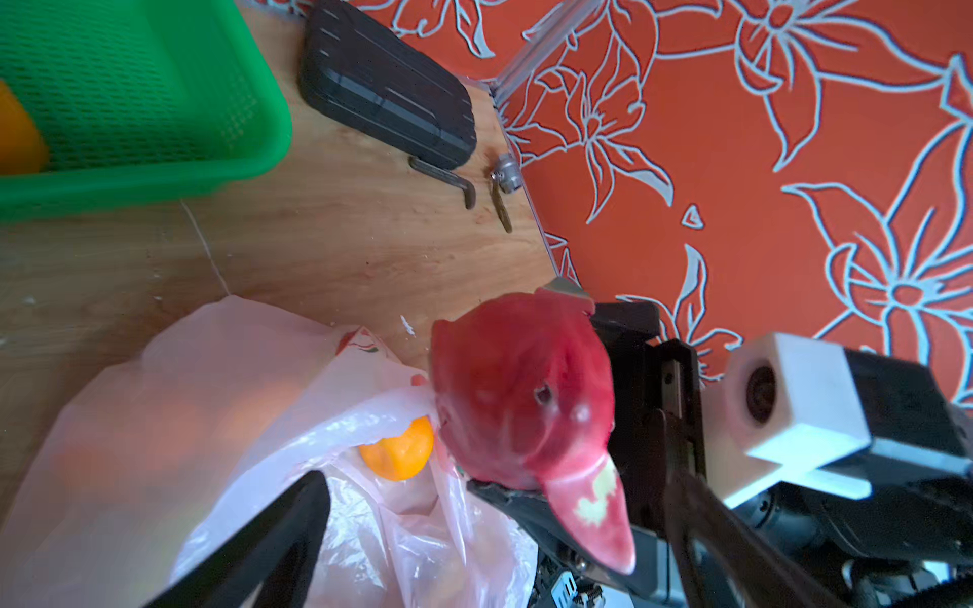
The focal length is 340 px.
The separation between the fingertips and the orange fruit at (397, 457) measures 260 mm.
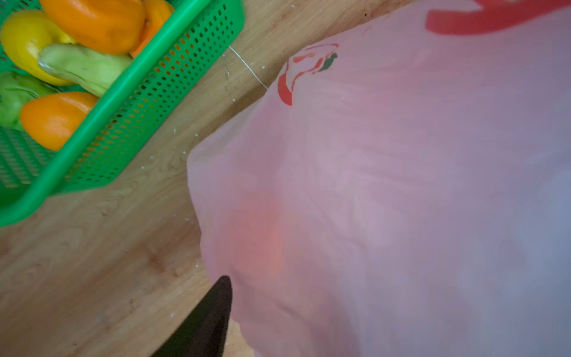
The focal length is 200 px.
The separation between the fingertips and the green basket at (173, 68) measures 233 mm.
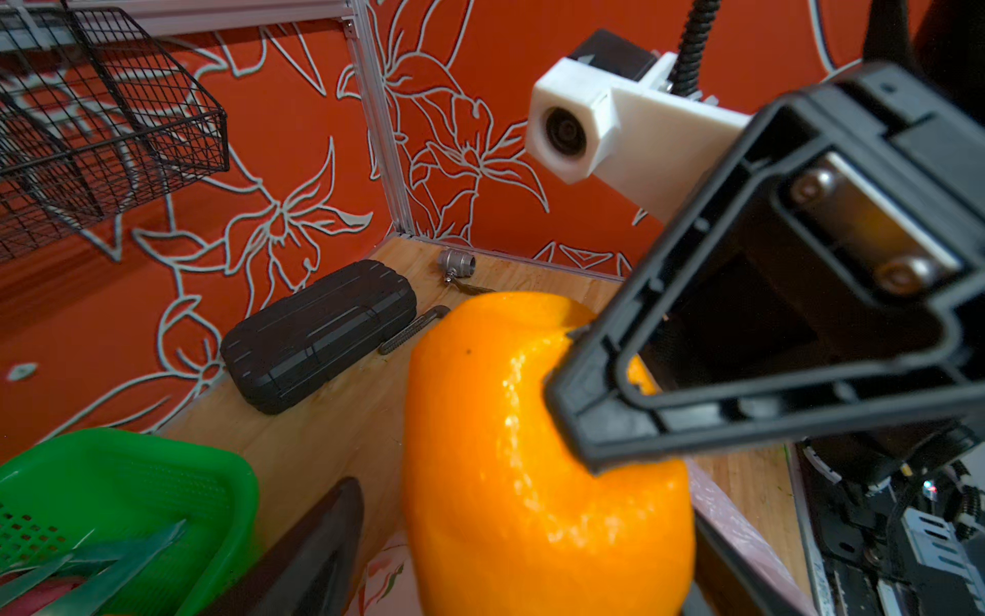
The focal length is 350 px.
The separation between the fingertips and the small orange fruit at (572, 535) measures 44 mm.
